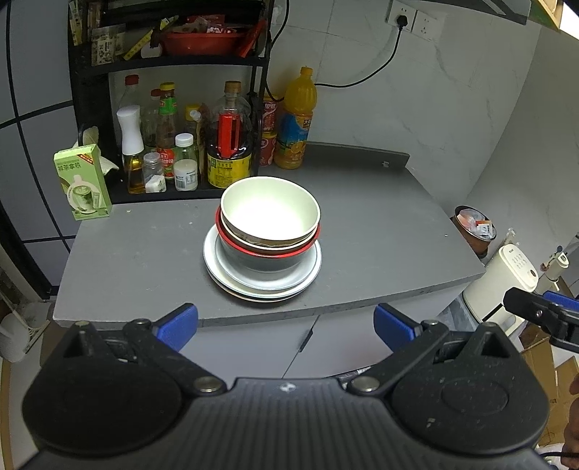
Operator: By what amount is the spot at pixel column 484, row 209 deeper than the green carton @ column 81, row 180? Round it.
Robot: 65 cm
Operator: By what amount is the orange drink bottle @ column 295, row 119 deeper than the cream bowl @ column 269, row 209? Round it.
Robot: 17 cm
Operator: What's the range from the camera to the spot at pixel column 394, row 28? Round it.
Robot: 53 cm
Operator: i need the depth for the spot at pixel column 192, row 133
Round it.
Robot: 52 cm
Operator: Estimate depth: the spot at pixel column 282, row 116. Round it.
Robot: 64 cm
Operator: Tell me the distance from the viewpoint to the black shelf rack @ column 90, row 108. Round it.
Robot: 46 cm
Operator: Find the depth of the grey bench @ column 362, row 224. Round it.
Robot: 61 cm
